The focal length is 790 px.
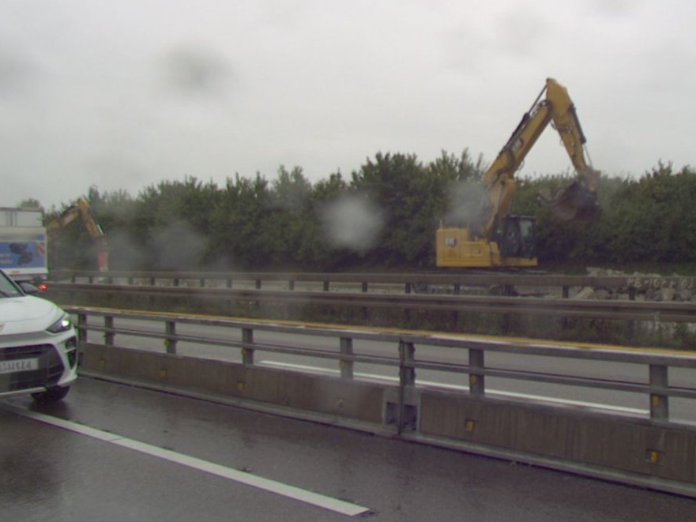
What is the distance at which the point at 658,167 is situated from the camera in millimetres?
40655

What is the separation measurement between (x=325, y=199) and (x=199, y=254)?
47.2 ft

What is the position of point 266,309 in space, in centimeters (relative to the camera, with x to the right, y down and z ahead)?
(-204, 119, 2055)

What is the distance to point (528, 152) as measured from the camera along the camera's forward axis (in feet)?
100

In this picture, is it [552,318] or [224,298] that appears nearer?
[552,318]

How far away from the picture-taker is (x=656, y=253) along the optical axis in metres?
38.5

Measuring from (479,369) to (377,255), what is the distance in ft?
138

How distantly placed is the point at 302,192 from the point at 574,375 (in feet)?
168

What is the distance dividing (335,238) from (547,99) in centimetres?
2740

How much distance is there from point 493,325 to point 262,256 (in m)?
45.6

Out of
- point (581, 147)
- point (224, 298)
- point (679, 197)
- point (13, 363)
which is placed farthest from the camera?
point (679, 197)

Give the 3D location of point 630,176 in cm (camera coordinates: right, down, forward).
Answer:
(1713, -500, 4627)

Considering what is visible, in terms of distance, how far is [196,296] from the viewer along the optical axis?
22.3 metres

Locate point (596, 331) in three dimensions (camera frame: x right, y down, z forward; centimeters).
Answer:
(438, 120, 1352)

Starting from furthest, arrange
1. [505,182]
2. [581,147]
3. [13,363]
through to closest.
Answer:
[505,182] > [581,147] > [13,363]

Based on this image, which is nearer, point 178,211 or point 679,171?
point 679,171

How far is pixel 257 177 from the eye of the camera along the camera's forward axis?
6218 centimetres

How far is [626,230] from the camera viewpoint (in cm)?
3945

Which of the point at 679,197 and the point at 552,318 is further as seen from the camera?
the point at 679,197

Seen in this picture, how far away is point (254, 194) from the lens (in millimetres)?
62324

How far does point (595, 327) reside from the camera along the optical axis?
14.0 m

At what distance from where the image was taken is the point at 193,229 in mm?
68383

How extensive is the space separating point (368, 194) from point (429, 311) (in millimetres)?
35475
